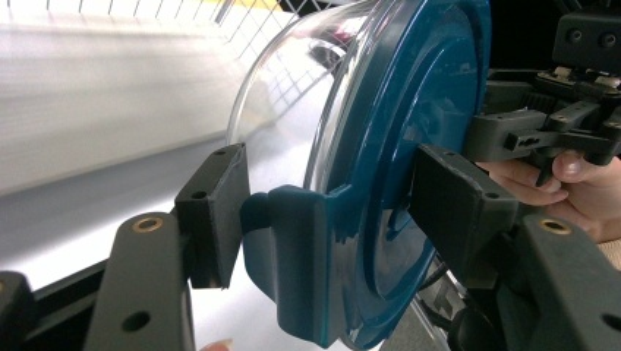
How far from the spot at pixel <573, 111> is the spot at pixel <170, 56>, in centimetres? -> around 35.2 centimetres
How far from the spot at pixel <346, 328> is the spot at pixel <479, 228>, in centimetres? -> around 6.0 centimetres
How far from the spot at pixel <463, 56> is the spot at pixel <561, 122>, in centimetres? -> around 6.7 centimetres
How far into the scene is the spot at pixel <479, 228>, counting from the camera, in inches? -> around 3.1 inches
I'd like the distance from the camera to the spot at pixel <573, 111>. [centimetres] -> around 16.8 centimetres
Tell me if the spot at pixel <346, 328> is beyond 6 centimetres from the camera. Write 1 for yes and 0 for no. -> 1
